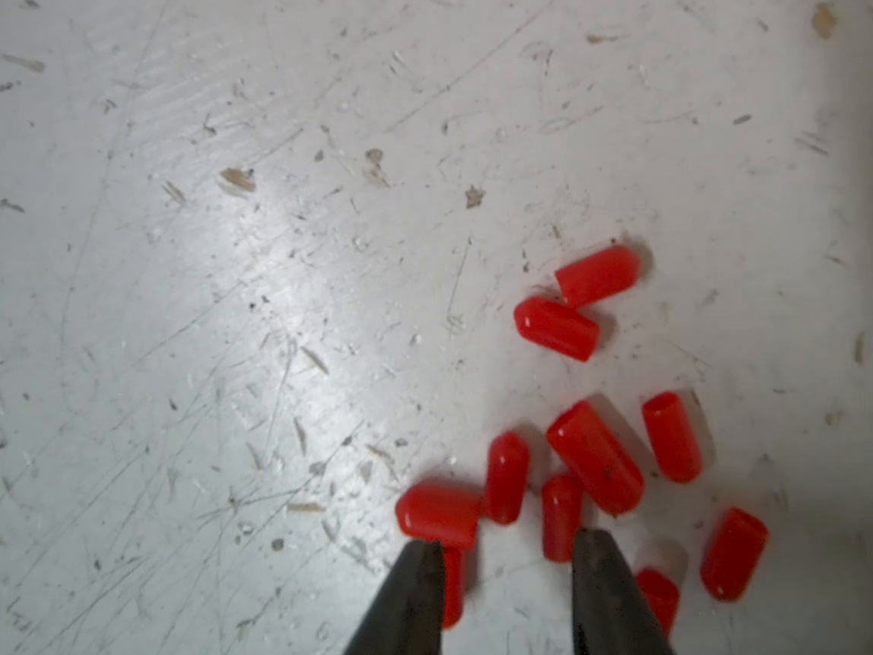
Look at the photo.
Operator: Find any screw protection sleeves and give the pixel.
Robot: 596,455
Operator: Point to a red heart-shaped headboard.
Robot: I can't spot any red heart-shaped headboard.
